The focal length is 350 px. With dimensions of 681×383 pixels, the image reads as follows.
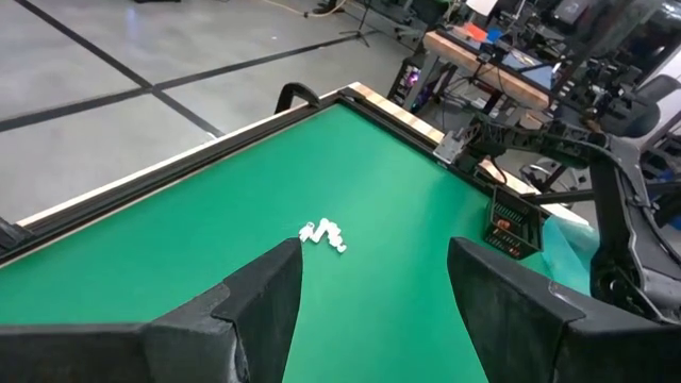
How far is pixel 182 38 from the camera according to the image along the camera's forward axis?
2.51 meters

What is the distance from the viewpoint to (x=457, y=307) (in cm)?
52.4

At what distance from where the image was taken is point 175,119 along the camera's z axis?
180.2 cm

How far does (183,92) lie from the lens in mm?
2018

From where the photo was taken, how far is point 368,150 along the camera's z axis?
781 millimetres

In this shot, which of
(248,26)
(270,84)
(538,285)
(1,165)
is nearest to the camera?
(538,285)

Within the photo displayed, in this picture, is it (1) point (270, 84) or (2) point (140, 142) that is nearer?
(2) point (140, 142)

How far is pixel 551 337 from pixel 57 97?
2179mm

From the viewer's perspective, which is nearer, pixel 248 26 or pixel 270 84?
pixel 270 84

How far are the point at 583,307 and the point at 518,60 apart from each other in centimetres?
203.0

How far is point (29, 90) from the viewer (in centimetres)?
161.1

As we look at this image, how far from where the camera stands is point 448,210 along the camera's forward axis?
71.2 cm

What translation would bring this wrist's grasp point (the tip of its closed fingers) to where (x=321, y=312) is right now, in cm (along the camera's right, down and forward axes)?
(-3.9, 13.4, 33.7)

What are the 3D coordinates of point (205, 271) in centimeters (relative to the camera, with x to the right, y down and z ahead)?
(-17.5, 9.8, 43.5)

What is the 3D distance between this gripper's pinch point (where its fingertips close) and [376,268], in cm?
43.6

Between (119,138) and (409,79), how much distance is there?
2014 millimetres

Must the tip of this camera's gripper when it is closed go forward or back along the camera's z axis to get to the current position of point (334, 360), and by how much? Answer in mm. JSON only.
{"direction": "forward", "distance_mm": 296}

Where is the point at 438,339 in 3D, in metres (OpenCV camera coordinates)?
(0.131, 0.200, 0.472)

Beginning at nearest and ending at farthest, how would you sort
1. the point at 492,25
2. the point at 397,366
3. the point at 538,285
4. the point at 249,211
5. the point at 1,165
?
the point at 538,285 → the point at 397,366 → the point at 249,211 → the point at 1,165 → the point at 492,25

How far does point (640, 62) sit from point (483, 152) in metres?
2.69

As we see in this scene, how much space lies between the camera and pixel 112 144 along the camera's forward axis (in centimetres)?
153.8

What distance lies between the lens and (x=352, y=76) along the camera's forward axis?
9.989 feet

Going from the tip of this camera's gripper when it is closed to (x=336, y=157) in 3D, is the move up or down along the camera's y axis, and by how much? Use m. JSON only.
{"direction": "up", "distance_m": 0.095}

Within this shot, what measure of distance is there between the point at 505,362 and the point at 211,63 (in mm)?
2673

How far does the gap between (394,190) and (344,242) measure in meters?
0.20

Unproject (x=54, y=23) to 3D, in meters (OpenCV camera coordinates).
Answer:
(-1.789, -1.055, 2.109)
